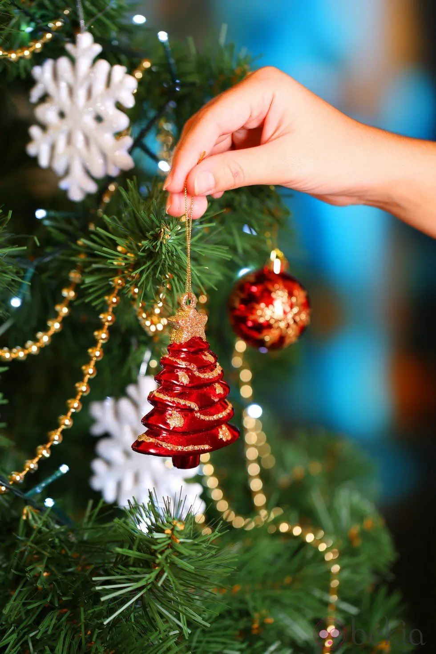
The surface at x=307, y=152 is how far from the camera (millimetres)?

563 millimetres or so.

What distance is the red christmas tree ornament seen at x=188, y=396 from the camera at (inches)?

Somewhere near 19.9 inches.

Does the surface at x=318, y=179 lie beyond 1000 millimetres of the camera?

No.

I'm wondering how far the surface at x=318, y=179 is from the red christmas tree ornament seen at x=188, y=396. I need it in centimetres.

Best guess: 18.8 centimetres.

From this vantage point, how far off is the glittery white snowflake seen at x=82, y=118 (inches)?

About 21.8 inches from the camera.

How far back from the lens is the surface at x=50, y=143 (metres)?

It's about 0.562 metres away.

